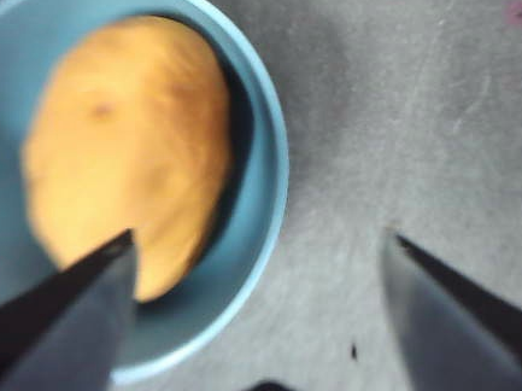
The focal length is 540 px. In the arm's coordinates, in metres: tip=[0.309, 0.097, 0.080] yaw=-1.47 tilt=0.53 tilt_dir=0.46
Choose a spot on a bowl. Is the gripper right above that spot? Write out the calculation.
Bowl: at (275, 153)
Spot straight below the gripper: (275, 237)
Offset right in the image: about -0.001 m
Offset up in the image: about 0.024 m
Image right, in the arm's axes = (cos(yaw), sin(yaw)) = (cos(-1.47), sin(-1.47)) = (0.101, -0.995)
Image up, in the arm's axes = (-sin(yaw), cos(yaw)) = (0.995, 0.101)
Move = offset right * image right + offset up * image up = -0.001 * (0.101, -0.995) + 0.024 * (0.995, 0.101) = (0.024, 0.003) m
New position = tip + move = (0.309, 0.097) + (0.024, 0.003) = (0.333, 0.100) m
Length of the move = sqrt(0.024^2 + 0.003^2) = 0.024 m
Lined up (within 0.02 m)? 0.024 >= 0.02, so no
